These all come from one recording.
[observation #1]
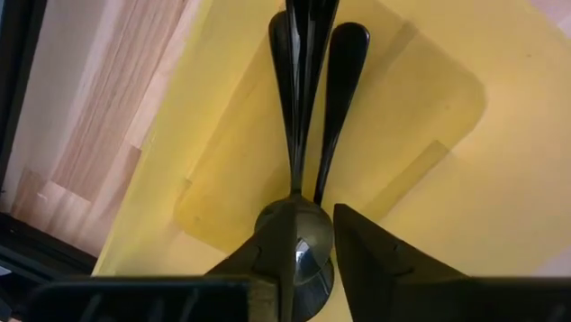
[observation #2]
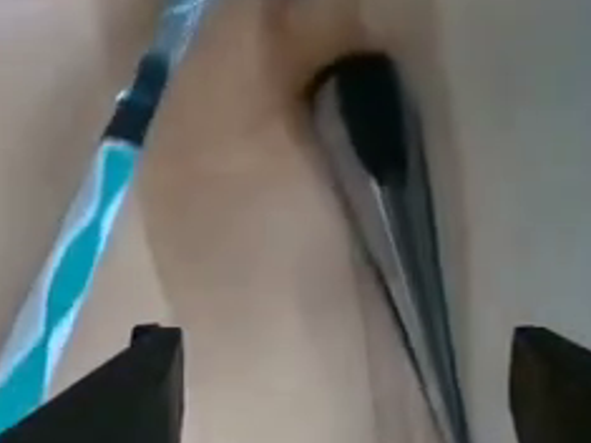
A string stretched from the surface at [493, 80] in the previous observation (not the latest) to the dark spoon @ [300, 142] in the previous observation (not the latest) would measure 0.09 metres.
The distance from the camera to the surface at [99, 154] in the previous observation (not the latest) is 0.17 metres.
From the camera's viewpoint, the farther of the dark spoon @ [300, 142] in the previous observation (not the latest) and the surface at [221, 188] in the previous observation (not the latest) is the surface at [221, 188] in the previous observation (not the latest).
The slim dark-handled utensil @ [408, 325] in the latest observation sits 0.16 metres from the camera.
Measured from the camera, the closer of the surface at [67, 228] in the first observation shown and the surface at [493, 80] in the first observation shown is the surface at [493, 80] in the first observation shown.
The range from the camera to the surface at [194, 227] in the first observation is 0.19 metres.
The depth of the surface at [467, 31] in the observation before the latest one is 0.12 metres.
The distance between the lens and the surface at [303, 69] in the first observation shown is 0.12 metres.
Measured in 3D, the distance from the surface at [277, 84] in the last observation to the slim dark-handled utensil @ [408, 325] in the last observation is 0.05 metres.
